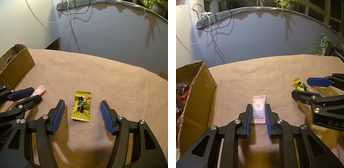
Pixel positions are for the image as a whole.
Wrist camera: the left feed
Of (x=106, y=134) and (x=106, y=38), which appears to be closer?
(x=106, y=134)

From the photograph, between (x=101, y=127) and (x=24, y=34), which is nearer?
(x=101, y=127)

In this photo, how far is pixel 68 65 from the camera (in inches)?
7.12

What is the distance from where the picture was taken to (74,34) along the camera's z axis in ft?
1.799

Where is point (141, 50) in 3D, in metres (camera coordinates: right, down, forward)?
(0.413, -0.233, 0.429)

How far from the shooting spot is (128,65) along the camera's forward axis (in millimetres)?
171

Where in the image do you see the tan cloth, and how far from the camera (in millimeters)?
(107, 77), 153 millimeters

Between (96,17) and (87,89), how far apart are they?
1.663 ft

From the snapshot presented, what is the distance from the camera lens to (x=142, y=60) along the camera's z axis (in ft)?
1.567

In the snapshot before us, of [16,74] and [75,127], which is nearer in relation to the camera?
[75,127]

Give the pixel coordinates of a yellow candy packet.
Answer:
(82, 106)

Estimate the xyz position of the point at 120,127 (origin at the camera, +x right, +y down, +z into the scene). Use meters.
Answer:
(0.036, 0.043, 0.063)

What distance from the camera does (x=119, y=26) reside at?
0.371 meters

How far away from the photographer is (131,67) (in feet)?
0.547

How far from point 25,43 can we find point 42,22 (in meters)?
0.199

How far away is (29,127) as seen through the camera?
6.0 cm

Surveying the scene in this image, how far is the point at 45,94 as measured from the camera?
0.463 ft

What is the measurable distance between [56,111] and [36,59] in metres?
0.200

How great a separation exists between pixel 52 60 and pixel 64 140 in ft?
0.626
